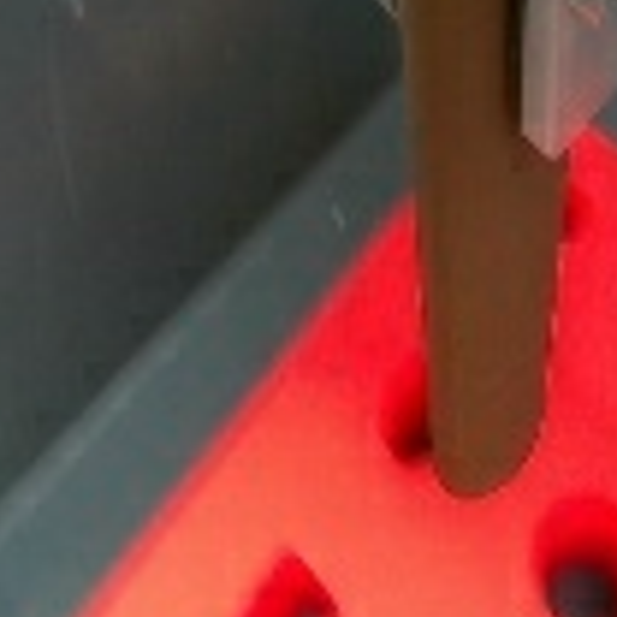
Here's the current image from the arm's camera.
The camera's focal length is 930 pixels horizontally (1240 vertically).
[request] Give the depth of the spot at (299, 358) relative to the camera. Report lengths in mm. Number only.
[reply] 330
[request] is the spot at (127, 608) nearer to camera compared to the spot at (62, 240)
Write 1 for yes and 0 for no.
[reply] 1
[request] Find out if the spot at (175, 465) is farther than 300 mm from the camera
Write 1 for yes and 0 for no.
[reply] 1
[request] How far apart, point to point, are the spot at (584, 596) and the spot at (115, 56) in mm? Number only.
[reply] 221
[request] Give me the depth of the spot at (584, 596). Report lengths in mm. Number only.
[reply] 319
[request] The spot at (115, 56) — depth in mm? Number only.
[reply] 345
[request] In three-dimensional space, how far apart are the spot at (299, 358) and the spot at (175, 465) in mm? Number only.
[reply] 75
